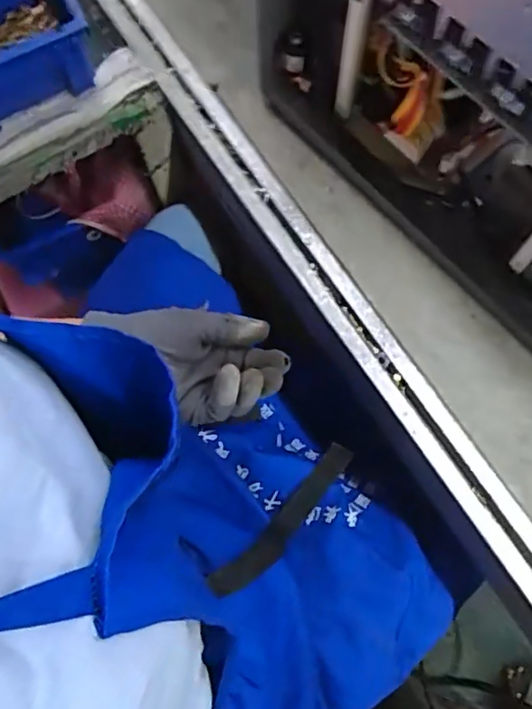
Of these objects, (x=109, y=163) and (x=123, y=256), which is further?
(x=109, y=163)

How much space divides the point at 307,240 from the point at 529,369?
0.227 m

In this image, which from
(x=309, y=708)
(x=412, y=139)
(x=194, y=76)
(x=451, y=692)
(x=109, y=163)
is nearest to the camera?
(x=309, y=708)

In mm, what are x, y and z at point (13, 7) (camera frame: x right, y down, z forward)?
(-231, -315, 552)

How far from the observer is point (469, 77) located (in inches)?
16.33

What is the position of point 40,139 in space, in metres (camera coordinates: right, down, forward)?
(-0.212, -0.201, 0.563)

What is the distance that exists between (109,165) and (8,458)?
0.577 m

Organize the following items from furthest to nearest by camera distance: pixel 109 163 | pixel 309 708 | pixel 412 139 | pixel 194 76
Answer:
pixel 109 163 → pixel 194 76 → pixel 412 139 → pixel 309 708

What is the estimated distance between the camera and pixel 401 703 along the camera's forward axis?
1108mm

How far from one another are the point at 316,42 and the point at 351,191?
13.3cm

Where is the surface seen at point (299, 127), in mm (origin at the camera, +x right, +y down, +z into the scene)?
(31, -215, 566)

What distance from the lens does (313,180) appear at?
1.835ft

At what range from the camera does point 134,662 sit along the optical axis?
22.0 centimetres

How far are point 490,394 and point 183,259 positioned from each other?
0.353 meters

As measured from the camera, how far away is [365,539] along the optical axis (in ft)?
1.788

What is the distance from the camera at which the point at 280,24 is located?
0.526m

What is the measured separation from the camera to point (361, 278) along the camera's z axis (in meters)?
0.527

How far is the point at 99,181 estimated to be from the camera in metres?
0.747

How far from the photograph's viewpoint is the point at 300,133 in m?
0.567

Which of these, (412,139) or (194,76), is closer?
(412,139)

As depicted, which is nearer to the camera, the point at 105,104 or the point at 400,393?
the point at 400,393

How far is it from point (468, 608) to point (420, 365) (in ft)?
2.546

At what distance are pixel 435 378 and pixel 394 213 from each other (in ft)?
0.510
